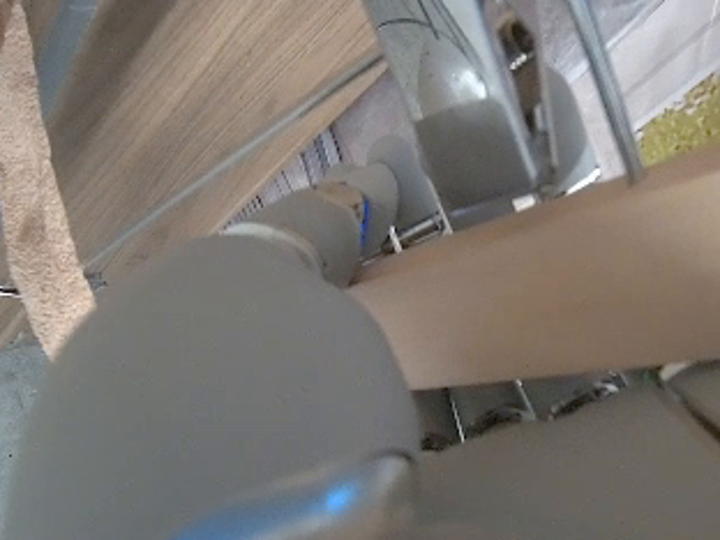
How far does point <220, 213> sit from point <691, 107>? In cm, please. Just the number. 53.3
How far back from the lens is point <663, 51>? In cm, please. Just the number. 34.7
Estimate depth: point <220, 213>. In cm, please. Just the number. 68.3
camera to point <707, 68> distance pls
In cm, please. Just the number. 32.5
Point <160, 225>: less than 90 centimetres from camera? Yes.
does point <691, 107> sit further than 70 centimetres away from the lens No.
